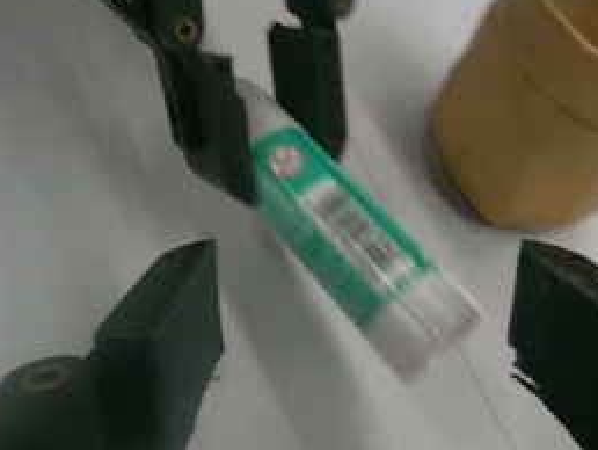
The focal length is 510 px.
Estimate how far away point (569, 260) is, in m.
0.09
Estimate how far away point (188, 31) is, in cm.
11.4
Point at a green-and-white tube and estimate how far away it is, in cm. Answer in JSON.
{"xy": [395, 295], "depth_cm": 11.4}
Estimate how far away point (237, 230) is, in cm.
17.7
